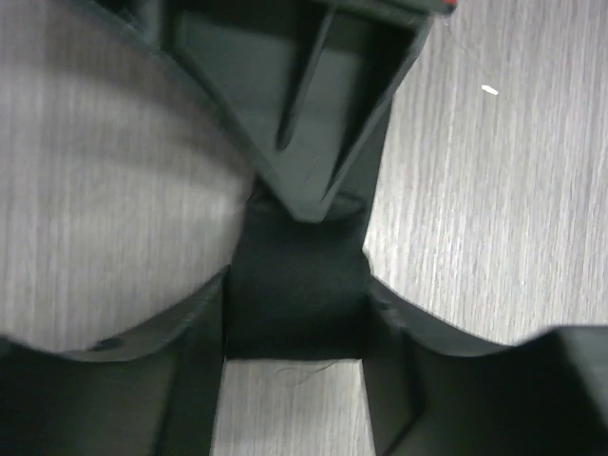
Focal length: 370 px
the point at (258, 214) or the point at (301, 139) farther away ... point at (258, 214)
the point at (546, 79)/the point at (517, 438) farther from lens ... point at (546, 79)
the point at (320, 369) distance from lens (inches) ... 6
